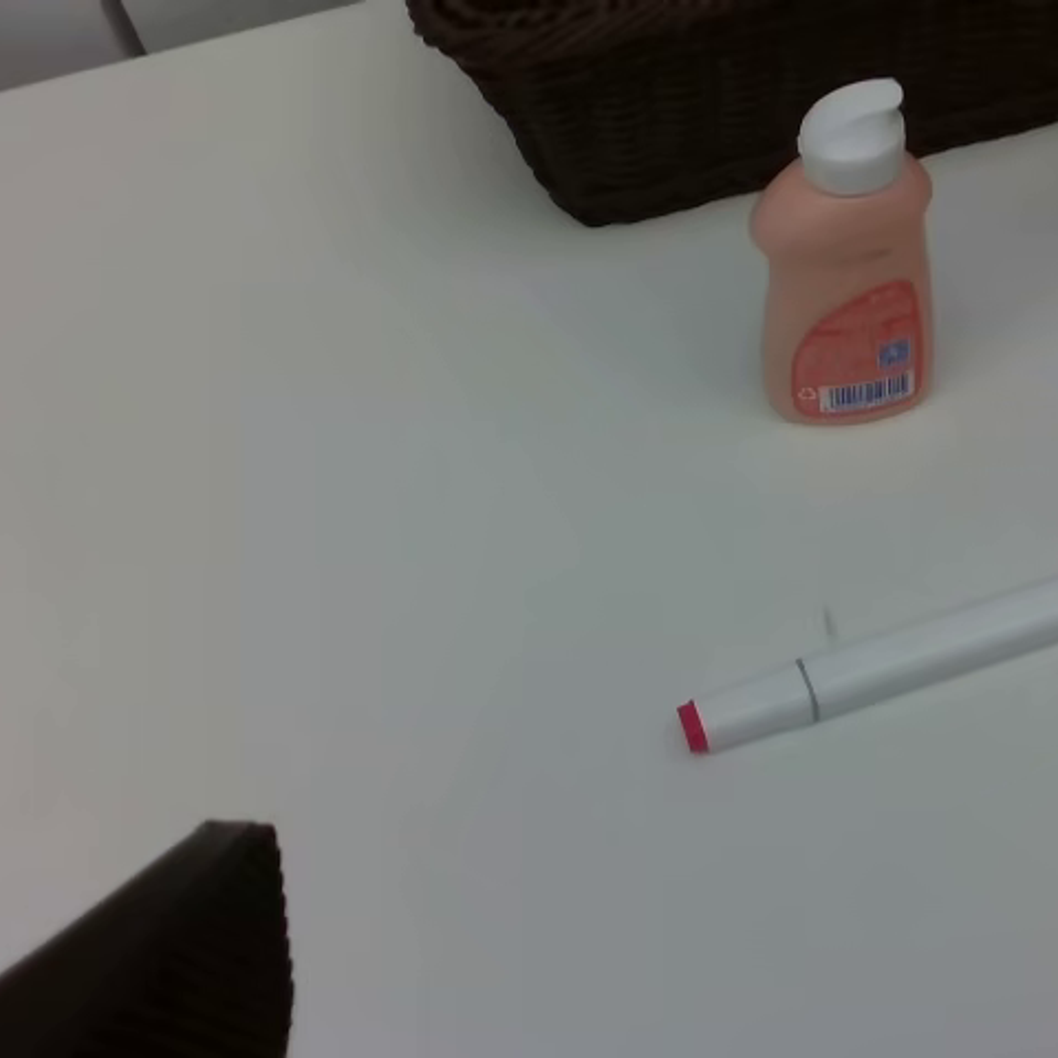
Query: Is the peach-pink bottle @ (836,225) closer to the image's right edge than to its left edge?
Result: yes
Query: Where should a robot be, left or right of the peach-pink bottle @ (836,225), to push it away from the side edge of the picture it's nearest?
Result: right
